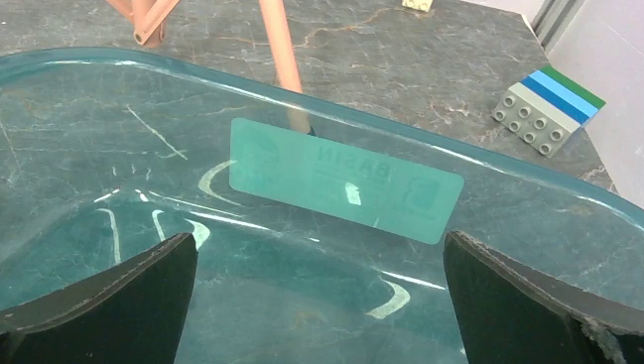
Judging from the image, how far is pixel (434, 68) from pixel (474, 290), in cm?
34.0 cm
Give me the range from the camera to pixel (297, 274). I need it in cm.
24.9 cm
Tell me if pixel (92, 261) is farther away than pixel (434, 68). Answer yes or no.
no
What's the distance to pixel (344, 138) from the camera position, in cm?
21.8 cm
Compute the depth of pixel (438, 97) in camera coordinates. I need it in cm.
39.3 cm
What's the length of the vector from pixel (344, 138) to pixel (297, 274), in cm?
8.6 cm
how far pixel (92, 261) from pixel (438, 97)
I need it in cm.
30.7 cm
